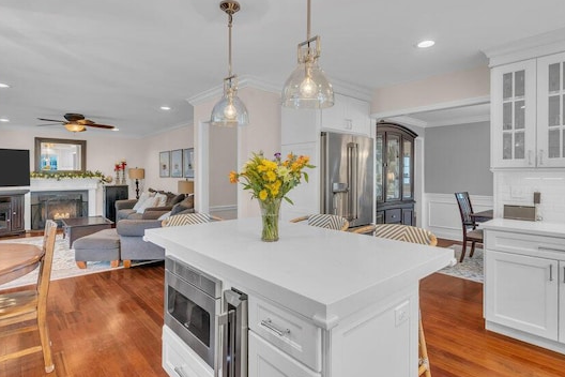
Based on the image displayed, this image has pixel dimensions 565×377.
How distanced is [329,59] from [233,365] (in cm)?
283

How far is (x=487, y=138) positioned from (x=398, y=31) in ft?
14.6

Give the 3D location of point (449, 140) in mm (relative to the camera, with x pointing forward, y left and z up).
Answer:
(6533, -3335, 953)

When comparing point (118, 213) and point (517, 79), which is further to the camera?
point (118, 213)

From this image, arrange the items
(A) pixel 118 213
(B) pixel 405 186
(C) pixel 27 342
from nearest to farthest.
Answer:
(C) pixel 27 342 < (B) pixel 405 186 < (A) pixel 118 213

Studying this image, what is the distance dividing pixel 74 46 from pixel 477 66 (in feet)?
13.0

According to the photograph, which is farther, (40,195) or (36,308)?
(40,195)

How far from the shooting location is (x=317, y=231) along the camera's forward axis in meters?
2.25

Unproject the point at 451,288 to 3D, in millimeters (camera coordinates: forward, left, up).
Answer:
(3791, -1925, -1141)

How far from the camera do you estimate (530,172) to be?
302 centimetres

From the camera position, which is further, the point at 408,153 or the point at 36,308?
the point at 408,153

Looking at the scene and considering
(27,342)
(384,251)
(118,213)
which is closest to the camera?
(384,251)

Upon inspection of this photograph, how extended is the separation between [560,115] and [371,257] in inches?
92.4

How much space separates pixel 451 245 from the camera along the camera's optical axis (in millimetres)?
5929

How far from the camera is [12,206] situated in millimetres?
6995

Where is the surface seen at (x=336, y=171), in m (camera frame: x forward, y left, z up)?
(3.96, -0.65, 0.20)

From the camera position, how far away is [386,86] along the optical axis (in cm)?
422

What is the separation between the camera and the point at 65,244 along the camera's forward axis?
5.91 metres

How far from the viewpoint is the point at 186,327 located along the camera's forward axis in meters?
1.82

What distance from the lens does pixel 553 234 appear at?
94.0 inches

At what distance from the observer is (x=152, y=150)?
9205 millimetres

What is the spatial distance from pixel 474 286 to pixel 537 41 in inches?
104

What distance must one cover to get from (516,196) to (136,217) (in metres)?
6.29
